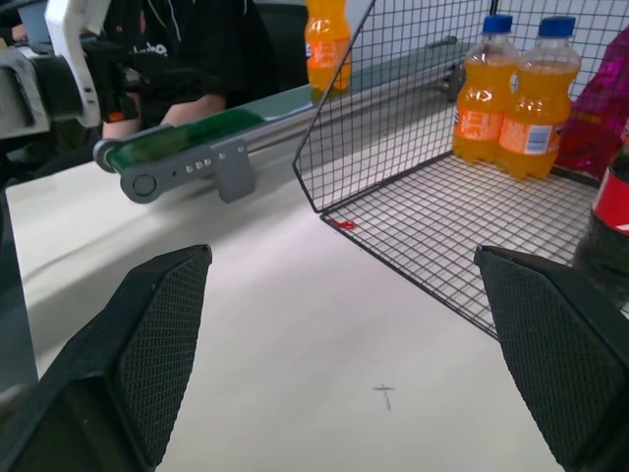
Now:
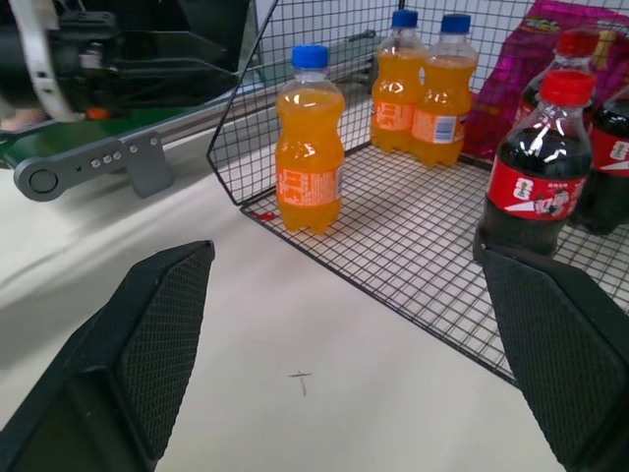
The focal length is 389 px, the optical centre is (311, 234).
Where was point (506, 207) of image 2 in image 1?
[618, 226]
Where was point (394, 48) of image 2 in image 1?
[484, 55]
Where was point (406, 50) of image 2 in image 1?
[497, 57]
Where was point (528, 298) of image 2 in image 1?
on the gripper
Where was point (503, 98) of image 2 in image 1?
[607, 106]
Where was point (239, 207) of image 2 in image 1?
[319, 215]
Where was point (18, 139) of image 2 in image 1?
[123, 146]
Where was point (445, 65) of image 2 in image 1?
[542, 71]
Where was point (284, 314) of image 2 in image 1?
[365, 324]
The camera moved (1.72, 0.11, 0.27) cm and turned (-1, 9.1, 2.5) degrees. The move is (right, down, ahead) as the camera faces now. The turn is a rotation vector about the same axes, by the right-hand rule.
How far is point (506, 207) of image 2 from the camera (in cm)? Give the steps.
In image 1: (618, 226)
Lens distortion: small
With the camera's turn undone = (618, 226) rotated by (1, -9.1, -2.5) degrees = (528, 210)
Shift in x = 528 - 506 = 22 px
Pixels from centre = 528 - 311 = 217 px
Depth = (focal length * move right - pixels from centre * move ahead) / shift = (389 * 1.72 - 217 * 0.27) / 22 = (669.08 - 58.59) / 22 = 610.49 / 22 = 27.7 cm
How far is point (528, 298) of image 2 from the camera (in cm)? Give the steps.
In image 1: it moves with the camera, so can't triangulate
Depth by eye: about 7.8 cm
